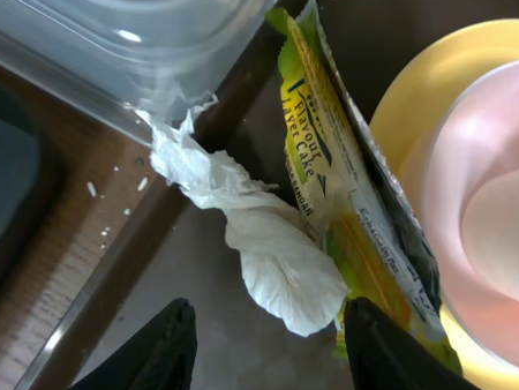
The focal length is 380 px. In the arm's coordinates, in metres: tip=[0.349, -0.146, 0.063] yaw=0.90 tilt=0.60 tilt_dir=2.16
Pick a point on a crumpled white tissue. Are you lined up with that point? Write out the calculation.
Crumpled white tissue: at (254, 244)
Where the gripper would land, going straight down: (232, 281)
Gap right in the image ≈ 0.004 m
Gap up in the image ≈ 0.018 m
Image right, in the arm's axes = (cos(yaw), sin(yaw)) = (cos(0.90), sin(0.90)) = (0.622, 0.783)
Image up, in the arm's axes = (-sin(yaw), cos(yaw)) = (-0.783, 0.622)
Move = gap right · image right + gap up · image up = 0.004 · (0.622, 0.783) + 0.018 · (-0.783, 0.622) = (-0.012, 0.014) m
New position = tip + move = (0.349, -0.146) + (-0.012, 0.014) = (0.337, -0.132) m
Length of the move = √((-0.012)² + 0.014²) = 0.018 m
Lined up (within 0.02 m)? 0.018 < 0.02, so yes
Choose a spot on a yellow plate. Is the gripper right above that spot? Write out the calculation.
Yellow plate: at (408, 94)
Where the gripper would land, going straight down: (232, 281)
Gap right in the image ≈ 0.076 m
Gap up in the image ≈ 0.083 m
Image right, in the arm's axes = (cos(yaw), sin(yaw)) = (cos(0.90), sin(0.90)) = (0.622, 0.783)
Image up, in the arm's axes = (-sin(yaw), cos(yaw)) = (-0.783, 0.622)
Move = gap right · image right + gap up · image up = 0.076 · (0.622, 0.783) + 0.083 · (-0.783, 0.622) = (-0.018, 0.111) m
New position = tip + move = (0.349, -0.146) + (-0.018, 0.111) = (0.331, -0.035) m
Length of the move = √((-0.018)² + 0.111²) = 0.112 m
Lined up (within 0.02 m)? 0.112 ≥ 0.02, so no
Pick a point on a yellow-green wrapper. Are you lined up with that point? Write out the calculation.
Yellow-green wrapper: at (328, 186)
Where the gripper would land, going straight down: (232, 281)
Gap right in the image ≈ 0.032 m
Gap up in the image ≈ 0.039 m
Image right, in the arm's axes = (cos(yaw), sin(yaw)) = (cos(0.90), sin(0.90)) = (0.622, 0.783)
Image up, in the arm's axes = (-sin(yaw), cos(yaw)) = (-0.783, 0.622)
Move = gap right · image right + gap up · image up = 0.032 · (0.622, 0.783) + 0.039 · (-0.783, 0.622) = (-0.011, 0.049) m
New position = tip + move = (0.349, -0.146) + (-0.011, 0.049) = (0.338, -0.097) m
Length of the move = √((-0.011)² + 0.049²) = 0.050 m
Lined up (within 0.02 m)? 0.050 ≥ 0.02, so no
